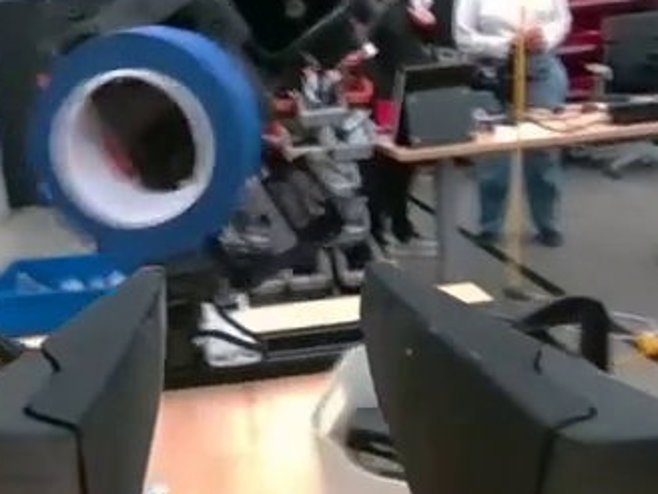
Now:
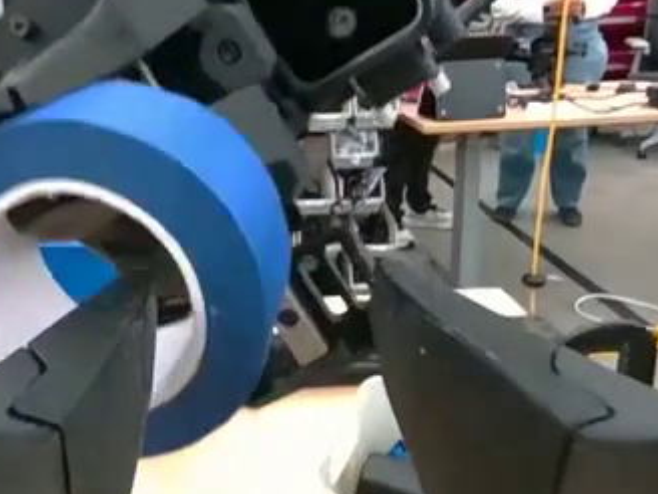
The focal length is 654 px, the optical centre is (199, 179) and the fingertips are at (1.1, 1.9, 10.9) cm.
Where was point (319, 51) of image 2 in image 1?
[283, 28]
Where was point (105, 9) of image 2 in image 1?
out of view
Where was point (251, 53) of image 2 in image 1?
[233, 26]
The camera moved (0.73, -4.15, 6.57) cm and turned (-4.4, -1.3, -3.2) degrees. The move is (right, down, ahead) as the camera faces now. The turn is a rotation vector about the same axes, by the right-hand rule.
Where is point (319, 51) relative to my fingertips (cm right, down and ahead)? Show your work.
Match in image 1: (283, 28)
Lens distortion: small
With the camera's turn undone = (283, 28) rotated by (4.4, 1.3, 3.2) degrees = (310, -21)
Shift in y = -21 - 51 = -72 px
Pixels from centre = -21 - 179 = -200 px
Depth = (focal length × move down - pixels from centre × move ahead) / shift = (654 × (-4.15) - (-200) × 6.57) / (-72) = (-2714.1 - (-1314)) / (-72) = -1400.1 / (-72) = 19.4 cm
Right of the camera = (x - centre x) × depth / focal length = (319 - 199) × 19.4 / 654 = 3.6 cm
Down from the camera = (y - centre y) × depth / focal length = (51 - 179) × 19.4 / 654 = -3.8 cm
From the fingertips = (right, down, depth) - fingertips = (3.6, -3.8, 19.4) - (1.1, 1.9, 10.9) = (2.5, -5.7, 8.5) cm
Is that point where the fingertips would close? no
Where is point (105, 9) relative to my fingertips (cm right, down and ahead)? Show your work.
Match in image 1: out of view, so can't triangulate
Depth ≈ 14.6 cm
Right of the camera = (x - centre x) × depth / focal length = (105 - 199) × 14.6 / 654 = -2.1 cm
Down from the camera = (y - centre y) × depth / focal length = (9 - 179) × 14.6 / 654 = -3.8 cm
From the fingertips = (right, down, depth) - fingertips = (-2.1, -3.8, 14.6) - (1.1, 1.9, 10.9) = (-3.2, -5.7, 3.7) cm
Is that point where the fingertips would close? no
